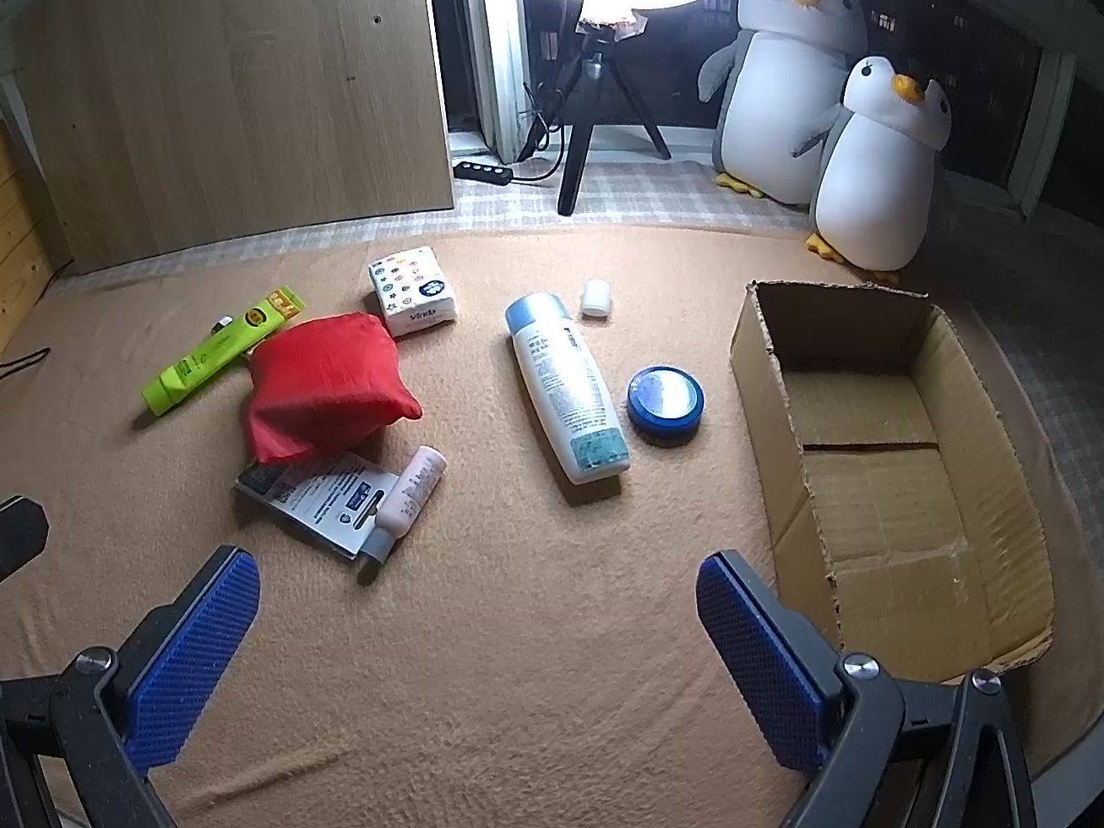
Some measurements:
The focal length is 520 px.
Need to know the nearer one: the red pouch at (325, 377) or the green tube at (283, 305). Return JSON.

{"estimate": "red pouch"}

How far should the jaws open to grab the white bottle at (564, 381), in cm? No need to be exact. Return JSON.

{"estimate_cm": 4}

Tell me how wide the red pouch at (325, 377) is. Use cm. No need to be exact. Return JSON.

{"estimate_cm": 11}

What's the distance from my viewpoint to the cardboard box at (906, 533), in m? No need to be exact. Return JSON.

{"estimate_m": 0.23}

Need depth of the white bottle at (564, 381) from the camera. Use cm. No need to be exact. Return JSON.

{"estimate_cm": 31}

